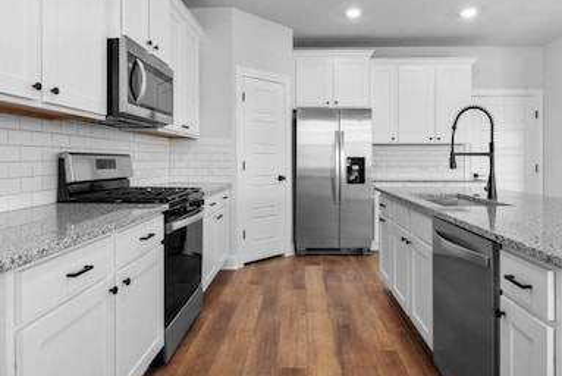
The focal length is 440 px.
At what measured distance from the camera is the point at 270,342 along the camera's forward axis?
266 centimetres

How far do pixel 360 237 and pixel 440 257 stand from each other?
2955mm

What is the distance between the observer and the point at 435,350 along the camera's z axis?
2217 millimetres

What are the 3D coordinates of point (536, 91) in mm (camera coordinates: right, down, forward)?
(3427, -1296, 5669)

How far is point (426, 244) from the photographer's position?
2.30 m

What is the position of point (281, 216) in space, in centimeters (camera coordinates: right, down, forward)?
(0, 31, 484)

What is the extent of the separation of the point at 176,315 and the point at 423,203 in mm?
1496

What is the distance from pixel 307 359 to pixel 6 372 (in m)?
1.63

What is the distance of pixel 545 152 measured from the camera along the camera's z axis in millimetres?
5665

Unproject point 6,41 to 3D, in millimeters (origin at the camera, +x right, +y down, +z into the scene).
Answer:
(-925, -496, 1469)

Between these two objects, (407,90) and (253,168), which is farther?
(407,90)

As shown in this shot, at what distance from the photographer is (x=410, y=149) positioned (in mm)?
5673

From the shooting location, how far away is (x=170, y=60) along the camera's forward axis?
3189 mm

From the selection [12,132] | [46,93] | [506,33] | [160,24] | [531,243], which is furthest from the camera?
[506,33]

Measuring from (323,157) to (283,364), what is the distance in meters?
2.86

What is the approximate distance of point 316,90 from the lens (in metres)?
5.13

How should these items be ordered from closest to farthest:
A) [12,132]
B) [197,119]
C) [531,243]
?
[531,243] → [12,132] → [197,119]

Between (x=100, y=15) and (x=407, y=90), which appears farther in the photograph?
(x=407, y=90)

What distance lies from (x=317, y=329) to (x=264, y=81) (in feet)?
8.98

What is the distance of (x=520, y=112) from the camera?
5699mm

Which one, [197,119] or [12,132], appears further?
[197,119]

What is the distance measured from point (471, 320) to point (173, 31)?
294cm

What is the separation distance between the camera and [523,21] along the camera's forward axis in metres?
4.62
